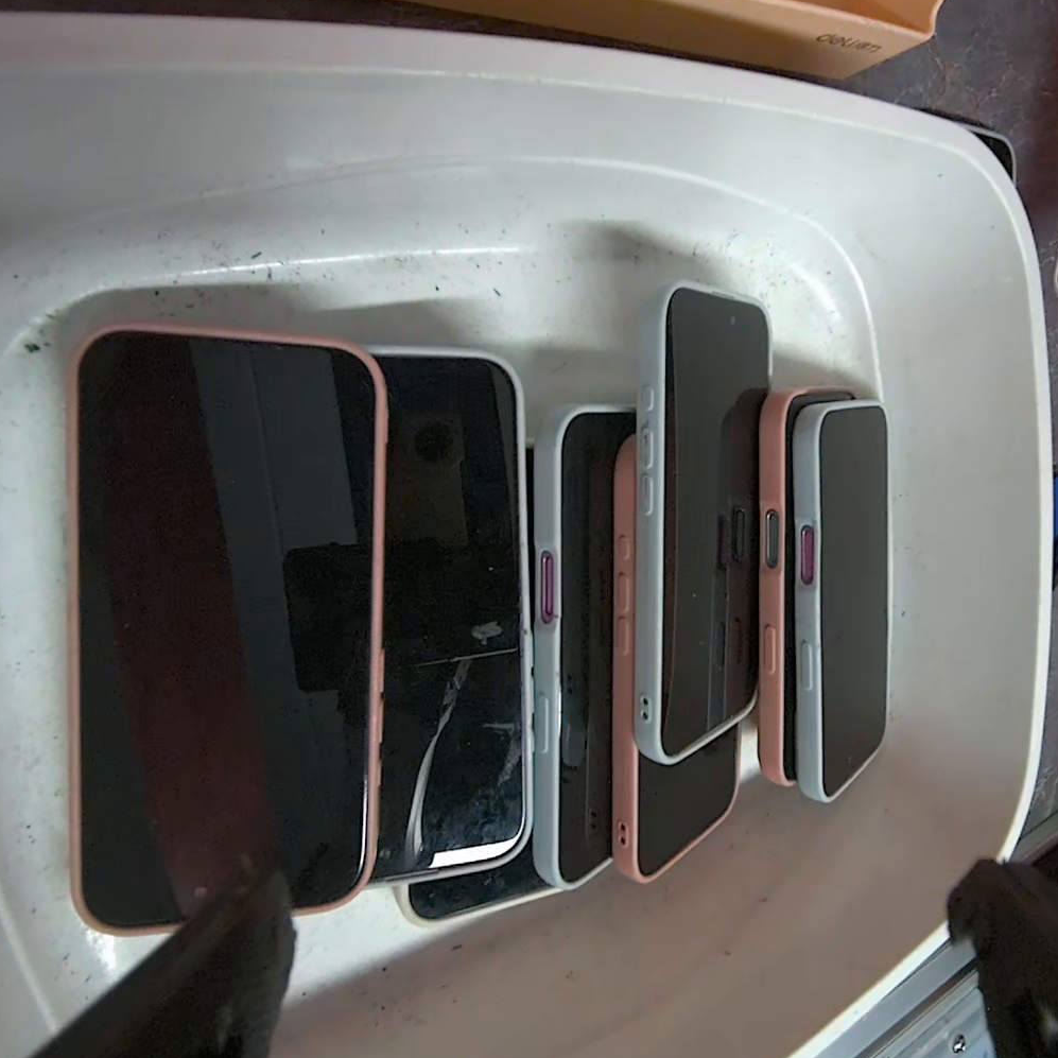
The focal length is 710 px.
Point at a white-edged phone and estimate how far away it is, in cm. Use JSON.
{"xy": [842, 430], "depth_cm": 27.9}
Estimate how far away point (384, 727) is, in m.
0.207
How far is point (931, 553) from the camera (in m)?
0.318
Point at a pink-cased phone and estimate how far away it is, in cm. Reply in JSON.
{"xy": [784, 403], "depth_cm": 26.8}
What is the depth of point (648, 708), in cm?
23.7
